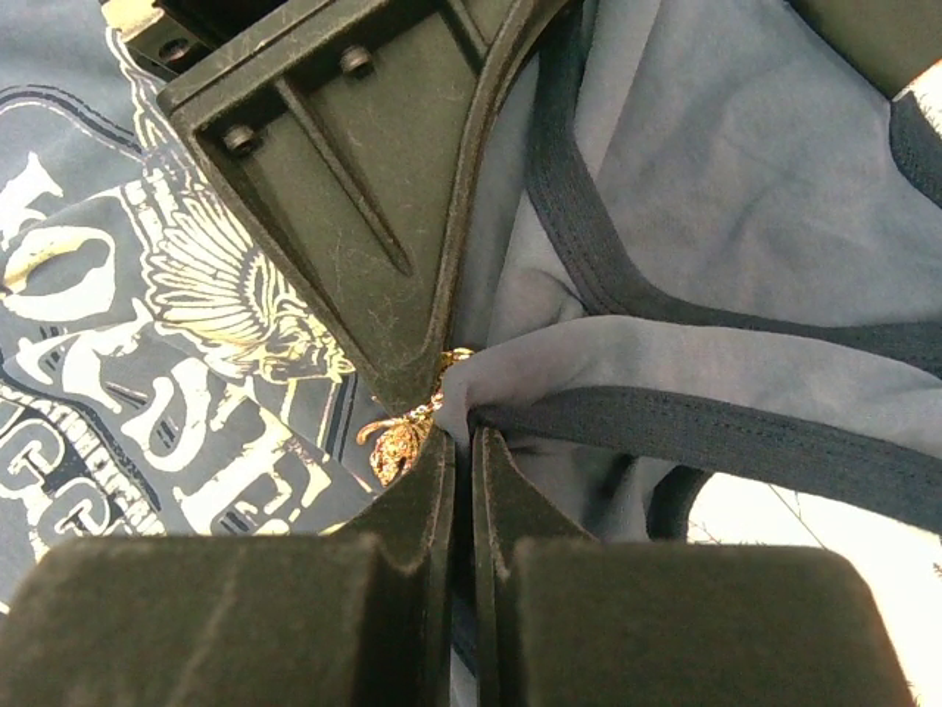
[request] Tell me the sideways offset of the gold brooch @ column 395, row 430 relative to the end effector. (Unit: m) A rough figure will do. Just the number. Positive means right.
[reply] -0.02
